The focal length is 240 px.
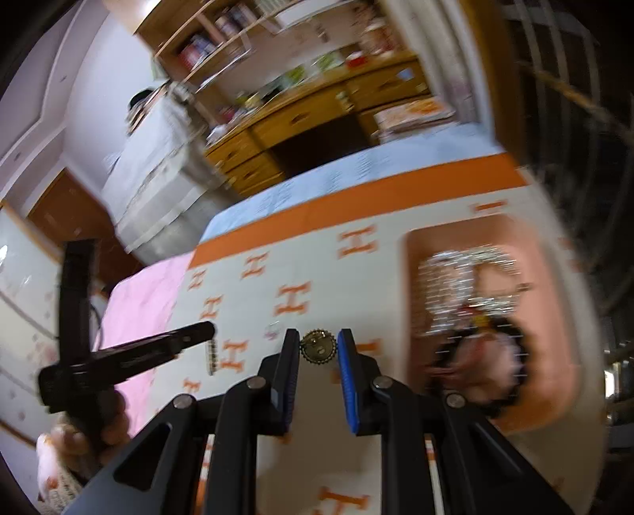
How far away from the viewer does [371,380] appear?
8.3cm

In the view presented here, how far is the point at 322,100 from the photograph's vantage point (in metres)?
0.838

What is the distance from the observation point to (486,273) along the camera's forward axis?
18.8cm

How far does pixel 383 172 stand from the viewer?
0.353m

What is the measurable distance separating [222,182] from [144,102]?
2.851ft

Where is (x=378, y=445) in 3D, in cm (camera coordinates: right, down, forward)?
(5.1, 14.5, 16.2)

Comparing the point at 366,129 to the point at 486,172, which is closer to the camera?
the point at 486,172

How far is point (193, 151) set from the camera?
1.186 meters

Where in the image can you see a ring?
(273,329)

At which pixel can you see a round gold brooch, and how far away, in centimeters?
(317,347), 12.3 centimeters

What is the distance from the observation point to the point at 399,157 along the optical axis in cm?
35.7

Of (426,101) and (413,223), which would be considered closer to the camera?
(413,223)

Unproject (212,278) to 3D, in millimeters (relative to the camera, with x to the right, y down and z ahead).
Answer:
(-199, 12, 431)

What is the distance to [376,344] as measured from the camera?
21.7 cm

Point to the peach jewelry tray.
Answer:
[550, 317]

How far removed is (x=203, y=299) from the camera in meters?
0.409

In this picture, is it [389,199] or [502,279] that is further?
[389,199]

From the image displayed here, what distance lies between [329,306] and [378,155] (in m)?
0.288

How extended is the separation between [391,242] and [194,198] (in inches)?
54.54

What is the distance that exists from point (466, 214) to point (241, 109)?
5.013ft
